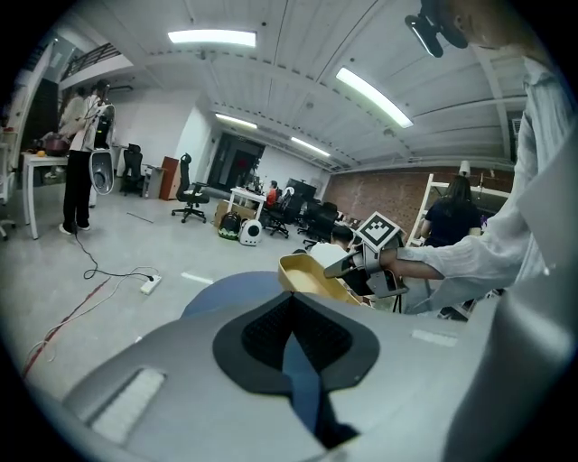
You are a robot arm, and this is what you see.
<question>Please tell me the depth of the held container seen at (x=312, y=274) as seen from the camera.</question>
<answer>14.0 inches</answer>
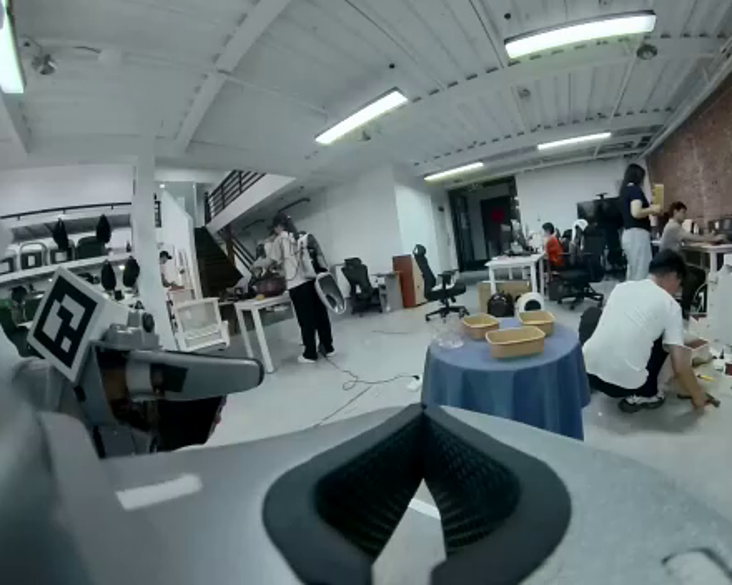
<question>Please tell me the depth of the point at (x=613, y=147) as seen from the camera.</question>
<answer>112.8 inches</answer>
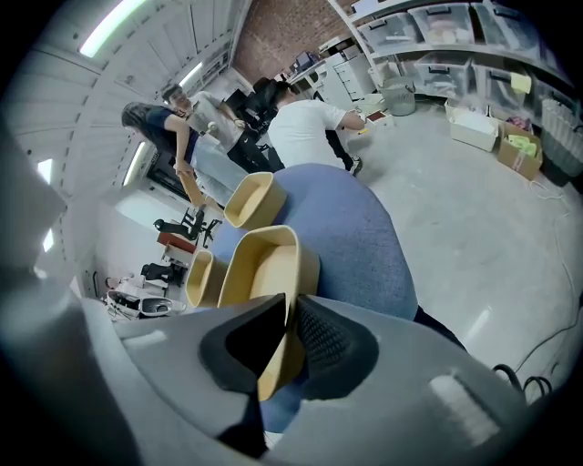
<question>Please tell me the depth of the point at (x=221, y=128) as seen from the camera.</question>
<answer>40.4 inches</answer>
